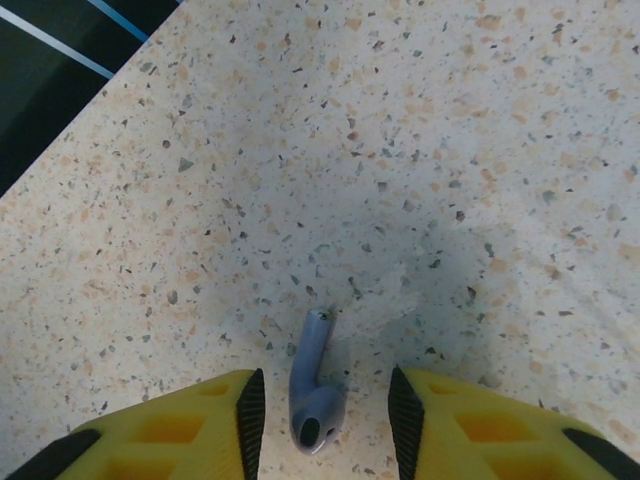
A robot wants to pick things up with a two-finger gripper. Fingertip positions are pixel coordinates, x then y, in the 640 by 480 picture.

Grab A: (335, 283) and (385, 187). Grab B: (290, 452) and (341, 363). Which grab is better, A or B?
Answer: B

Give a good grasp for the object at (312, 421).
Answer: [[224, 375], [428, 452]]

